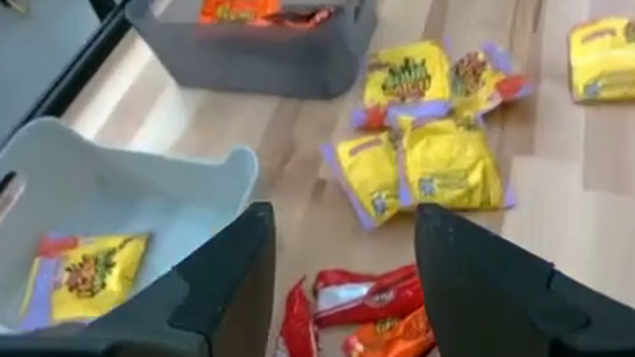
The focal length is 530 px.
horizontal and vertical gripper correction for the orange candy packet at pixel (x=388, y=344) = Right by 3.8 centimeters, then down by 14.8 centimeters
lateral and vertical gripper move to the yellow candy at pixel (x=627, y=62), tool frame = Right by 22.4 centimeters, then down by 2.4 centimeters
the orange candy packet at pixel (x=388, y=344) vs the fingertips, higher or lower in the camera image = Lower
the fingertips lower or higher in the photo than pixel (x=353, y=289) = Higher
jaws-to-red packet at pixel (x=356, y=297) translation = Right by 2.3 centimeters, then down by 13.7 centimeters, then forward by 15.6 centimeters
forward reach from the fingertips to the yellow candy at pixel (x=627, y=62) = 27.1 centimeters
